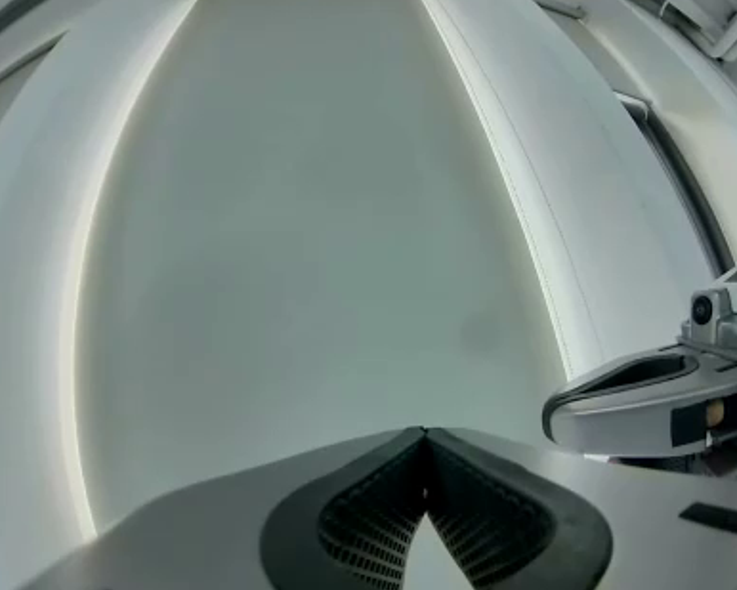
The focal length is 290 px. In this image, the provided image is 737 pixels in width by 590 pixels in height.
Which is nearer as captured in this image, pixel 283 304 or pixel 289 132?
pixel 283 304

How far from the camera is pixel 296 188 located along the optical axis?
17.40 inches

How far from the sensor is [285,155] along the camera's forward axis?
0.460 m

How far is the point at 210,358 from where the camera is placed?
37.2 centimetres

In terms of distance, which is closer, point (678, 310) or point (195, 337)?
point (678, 310)

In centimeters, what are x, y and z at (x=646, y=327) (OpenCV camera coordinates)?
(31.8, 4.0, 23.9)

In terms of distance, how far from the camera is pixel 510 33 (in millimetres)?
377

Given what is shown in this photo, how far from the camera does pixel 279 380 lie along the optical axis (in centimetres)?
36.5

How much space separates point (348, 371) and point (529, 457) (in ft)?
1.018

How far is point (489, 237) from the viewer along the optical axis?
0.420m

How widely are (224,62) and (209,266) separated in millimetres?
512

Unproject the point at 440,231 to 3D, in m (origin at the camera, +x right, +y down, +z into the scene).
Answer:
(0.107, -0.097, 0.422)

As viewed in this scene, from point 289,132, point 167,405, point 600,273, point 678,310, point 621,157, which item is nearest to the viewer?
point 678,310

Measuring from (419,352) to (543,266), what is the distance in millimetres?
243

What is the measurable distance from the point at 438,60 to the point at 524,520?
795mm

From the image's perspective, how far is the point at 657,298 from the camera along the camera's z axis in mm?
223

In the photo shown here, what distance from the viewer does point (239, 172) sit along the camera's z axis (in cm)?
45.0

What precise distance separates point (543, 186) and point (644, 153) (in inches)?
6.23

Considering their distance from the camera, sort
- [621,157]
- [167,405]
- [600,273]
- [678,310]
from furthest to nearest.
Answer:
[167,405]
[600,273]
[621,157]
[678,310]

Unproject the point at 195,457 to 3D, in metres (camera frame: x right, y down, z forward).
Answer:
(-0.234, 0.211, 0.336)

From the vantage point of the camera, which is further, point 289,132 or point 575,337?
point 289,132

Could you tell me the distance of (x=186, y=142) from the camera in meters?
0.468

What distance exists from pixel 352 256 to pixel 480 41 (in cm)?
55.8
